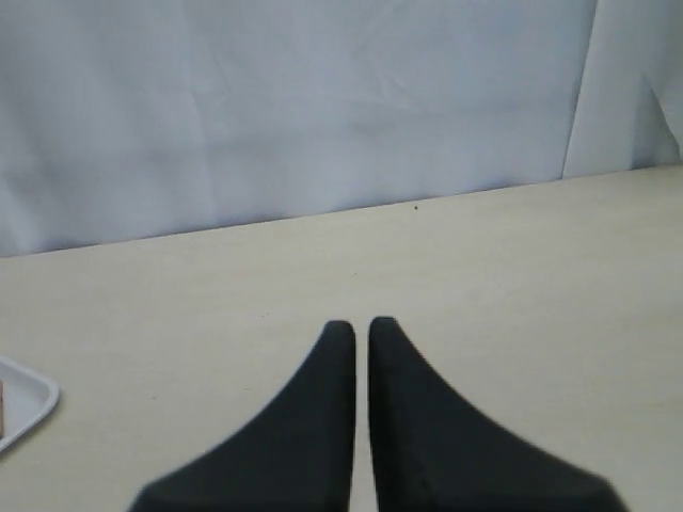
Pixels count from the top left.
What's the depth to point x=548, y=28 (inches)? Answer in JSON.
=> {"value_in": 24.1}
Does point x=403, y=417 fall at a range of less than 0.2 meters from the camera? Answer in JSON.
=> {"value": true}
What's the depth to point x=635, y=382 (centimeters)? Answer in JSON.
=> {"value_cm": 38.5}
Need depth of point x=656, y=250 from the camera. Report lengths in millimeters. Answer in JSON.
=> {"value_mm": 538}
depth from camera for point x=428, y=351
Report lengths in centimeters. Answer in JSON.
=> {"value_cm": 43.7}
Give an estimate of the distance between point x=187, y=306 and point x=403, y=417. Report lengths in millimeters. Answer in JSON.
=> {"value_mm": 496}
